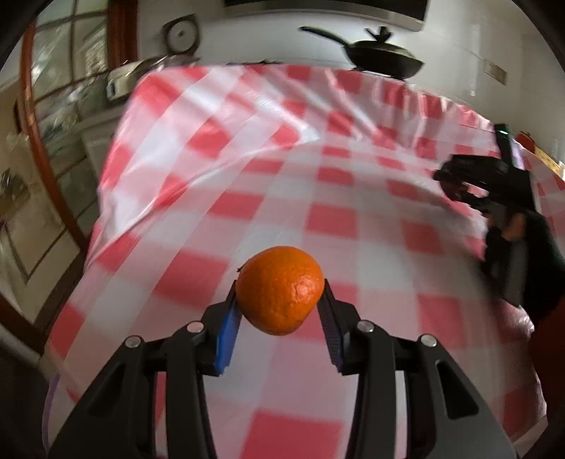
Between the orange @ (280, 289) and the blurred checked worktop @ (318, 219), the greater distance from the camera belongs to the blurred checked worktop.
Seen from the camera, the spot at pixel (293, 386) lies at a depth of 12 centimetres.
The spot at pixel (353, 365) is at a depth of 6 centimetres.
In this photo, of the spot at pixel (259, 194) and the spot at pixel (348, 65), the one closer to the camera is the spot at pixel (259, 194).
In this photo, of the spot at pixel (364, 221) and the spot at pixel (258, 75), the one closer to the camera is the spot at pixel (364, 221).
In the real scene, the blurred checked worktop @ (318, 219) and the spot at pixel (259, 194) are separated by 8 centimetres, point to point.
